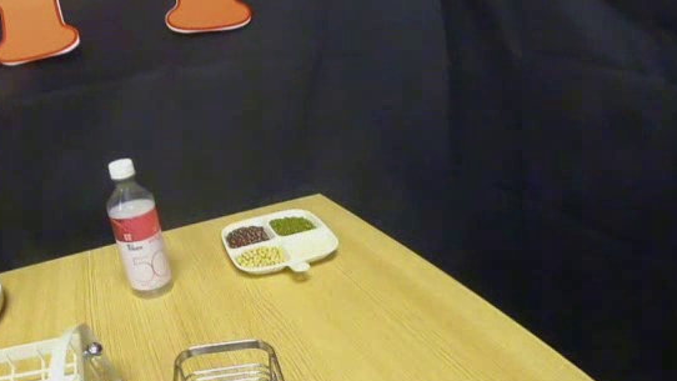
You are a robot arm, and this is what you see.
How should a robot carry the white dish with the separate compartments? Keep it level to avoid spilling.
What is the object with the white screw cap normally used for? It is a bottle, normally used for holding and pouring liquid.
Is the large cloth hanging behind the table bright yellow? No, the cloth behind the table is black.
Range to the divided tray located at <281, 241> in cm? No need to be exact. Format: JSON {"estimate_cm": 54}
